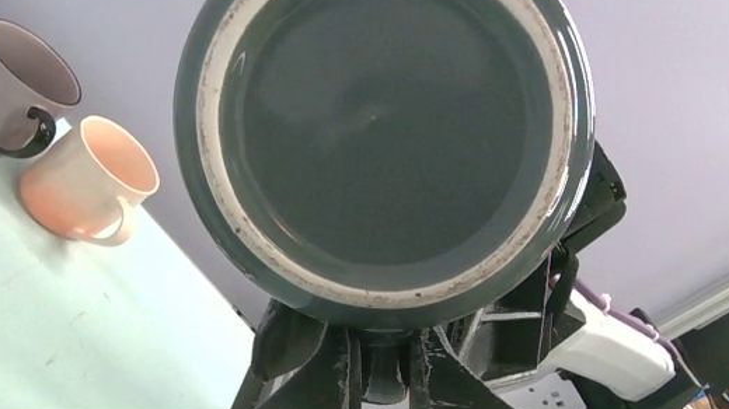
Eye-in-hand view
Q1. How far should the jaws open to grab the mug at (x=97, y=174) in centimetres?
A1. 11.5

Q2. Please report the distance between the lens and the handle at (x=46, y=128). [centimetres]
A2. 46.4

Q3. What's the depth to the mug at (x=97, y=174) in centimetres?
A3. 46.9

